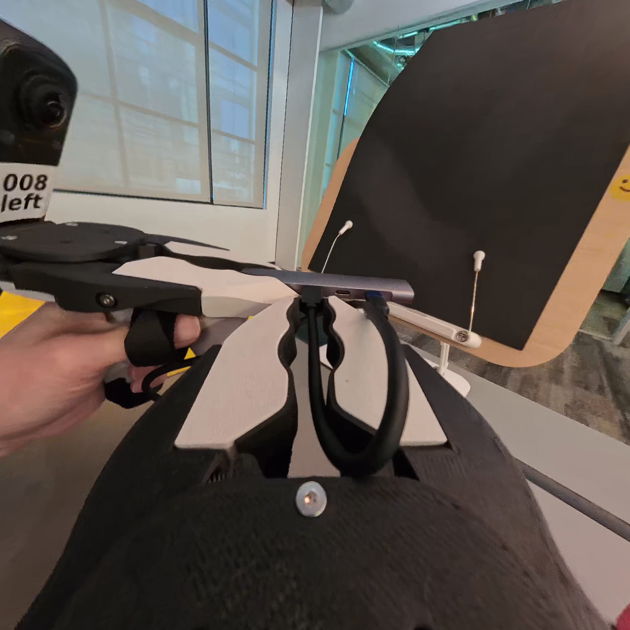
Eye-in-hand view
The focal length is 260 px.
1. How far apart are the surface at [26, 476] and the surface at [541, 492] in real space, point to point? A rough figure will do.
approximately 49 cm
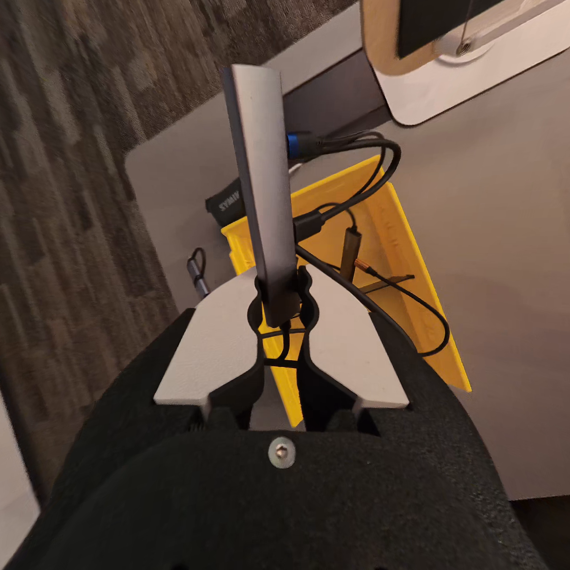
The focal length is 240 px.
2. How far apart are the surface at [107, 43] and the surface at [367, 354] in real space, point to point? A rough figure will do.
approximately 209 cm
